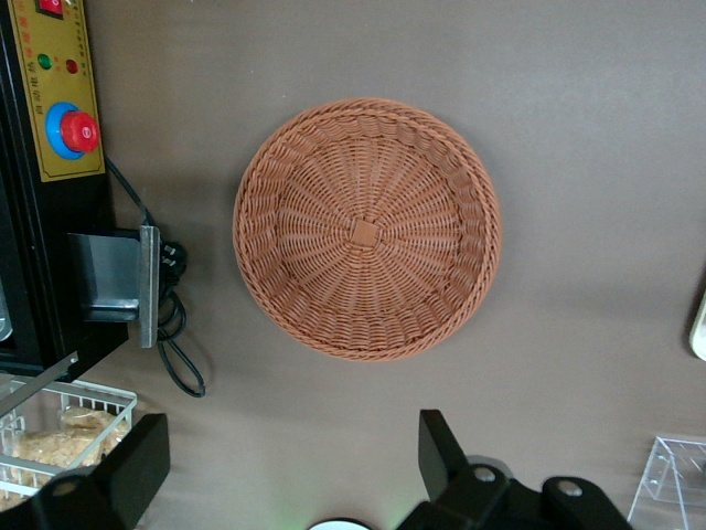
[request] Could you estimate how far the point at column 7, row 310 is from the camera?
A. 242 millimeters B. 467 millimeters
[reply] B.
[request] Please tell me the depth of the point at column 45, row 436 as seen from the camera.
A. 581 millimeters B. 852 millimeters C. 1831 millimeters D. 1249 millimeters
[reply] A.
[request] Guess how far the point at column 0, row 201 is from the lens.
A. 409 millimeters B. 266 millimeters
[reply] A.
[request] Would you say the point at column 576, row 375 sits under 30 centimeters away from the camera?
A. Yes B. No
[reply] B.
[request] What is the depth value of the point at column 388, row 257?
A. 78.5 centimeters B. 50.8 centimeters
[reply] B.
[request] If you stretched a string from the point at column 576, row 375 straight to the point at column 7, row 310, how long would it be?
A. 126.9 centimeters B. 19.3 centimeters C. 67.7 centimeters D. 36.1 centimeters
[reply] C.
